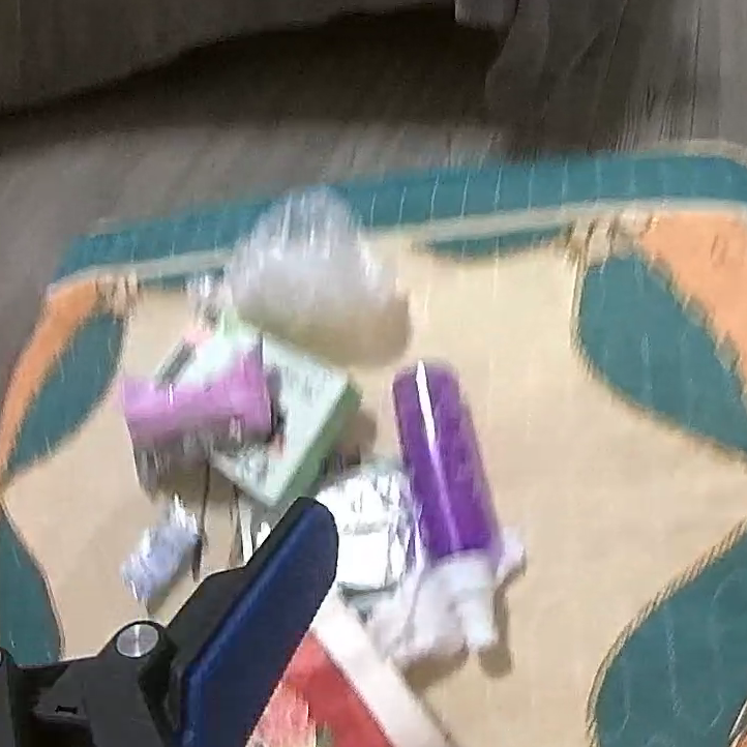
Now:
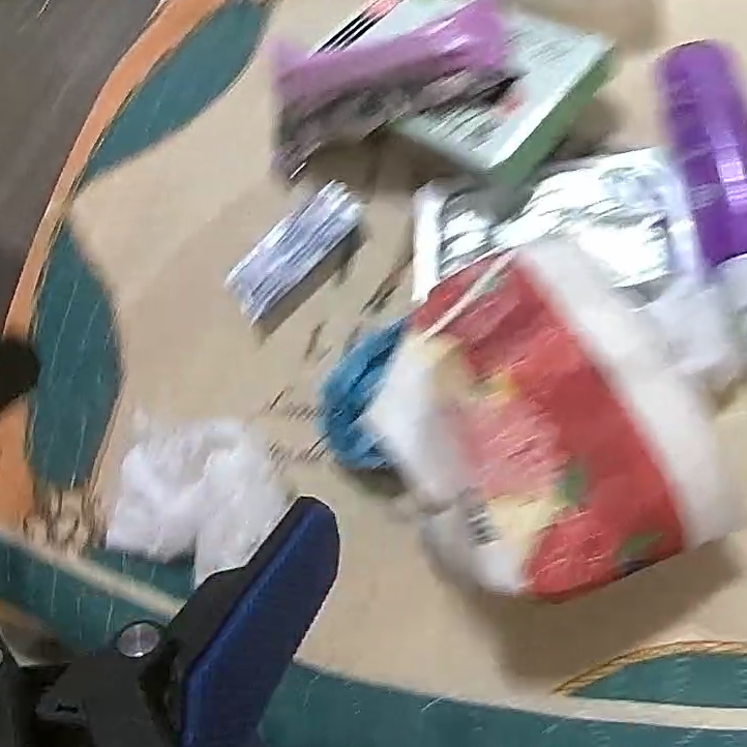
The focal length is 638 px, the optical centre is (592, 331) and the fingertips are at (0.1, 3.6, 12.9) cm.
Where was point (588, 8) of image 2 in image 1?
[350, 325]
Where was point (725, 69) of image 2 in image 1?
[440, 390]
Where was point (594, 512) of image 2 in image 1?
out of view
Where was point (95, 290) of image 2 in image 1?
[32, 573]
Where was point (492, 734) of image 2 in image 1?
out of view
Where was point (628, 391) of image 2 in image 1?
[353, 680]
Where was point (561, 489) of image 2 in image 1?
[315, 744]
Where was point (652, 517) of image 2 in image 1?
out of view
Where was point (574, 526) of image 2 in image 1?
out of view
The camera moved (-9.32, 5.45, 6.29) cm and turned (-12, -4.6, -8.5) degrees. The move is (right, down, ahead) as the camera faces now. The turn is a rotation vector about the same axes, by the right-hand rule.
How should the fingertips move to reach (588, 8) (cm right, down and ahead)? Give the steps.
Same point in image 1: (350, 325)
Lens distortion: too large to triangulate
Estimated depth ~ 24.8 cm
Right of the camera ~ -0.2 cm
Down from the camera ~ -13.8 cm
From the fingertips = (right, down, depth) - fingertips = (-0.2, -13.8, 24.8) - (0.1, 3.6, 12.9) = (-0.3, -17.4, 11.9) cm
Would closing now pinch that exact spot? no
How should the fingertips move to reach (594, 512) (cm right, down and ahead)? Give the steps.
Same point in image 1: out of view, so can't triangulate
Estimated depth ~ 14.8 cm
Right of the camera = (x - centre x) * depth / focal length = (594 - 592) * 14.8 / 638 = 0.0 cm
Down from the camera = (y - centre y) * depth / focal length = (512 - 331) * 14.8 / 638 = 4.2 cm
From the fingertips = (right, down, depth) - fingertips = (0.0, 4.2, 14.8) - (0.1, 3.6, 12.9) = (-0.1, 0.6, 1.9) cm
Would closing now pinch that exact spot? no
